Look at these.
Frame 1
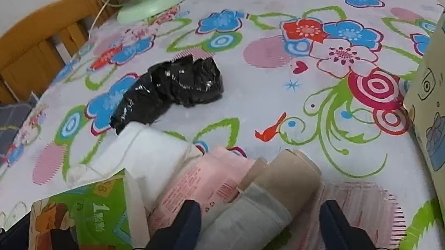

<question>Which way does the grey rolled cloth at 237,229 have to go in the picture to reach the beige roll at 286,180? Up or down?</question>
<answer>up</answer>
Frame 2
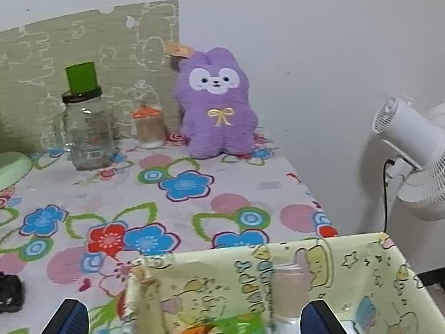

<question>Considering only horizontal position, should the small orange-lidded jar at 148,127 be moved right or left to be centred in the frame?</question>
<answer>right</answer>
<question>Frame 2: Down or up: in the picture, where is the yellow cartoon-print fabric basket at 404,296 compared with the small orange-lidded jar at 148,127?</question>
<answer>down</answer>
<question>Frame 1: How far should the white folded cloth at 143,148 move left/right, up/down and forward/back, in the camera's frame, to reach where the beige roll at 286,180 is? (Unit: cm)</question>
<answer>right: 9.2 centimetres, down: 1.7 centimetres and back: 2.1 centimetres</answer>
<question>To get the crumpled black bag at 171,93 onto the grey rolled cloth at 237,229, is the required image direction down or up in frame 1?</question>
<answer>down</answer>
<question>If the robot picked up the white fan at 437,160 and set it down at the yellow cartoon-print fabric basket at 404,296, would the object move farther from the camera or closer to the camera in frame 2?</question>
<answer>closer</answer>
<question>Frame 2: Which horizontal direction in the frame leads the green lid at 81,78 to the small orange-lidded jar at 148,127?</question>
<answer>right</answer>
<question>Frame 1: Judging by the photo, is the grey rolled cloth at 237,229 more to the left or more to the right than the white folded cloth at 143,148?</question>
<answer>right</answer>
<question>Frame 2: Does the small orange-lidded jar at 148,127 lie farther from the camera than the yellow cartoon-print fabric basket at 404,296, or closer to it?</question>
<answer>farther</answer>
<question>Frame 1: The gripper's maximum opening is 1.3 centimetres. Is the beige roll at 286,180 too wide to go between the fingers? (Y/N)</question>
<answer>Y</answer>
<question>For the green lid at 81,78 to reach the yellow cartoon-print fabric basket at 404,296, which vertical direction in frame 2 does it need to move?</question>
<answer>down</answer>
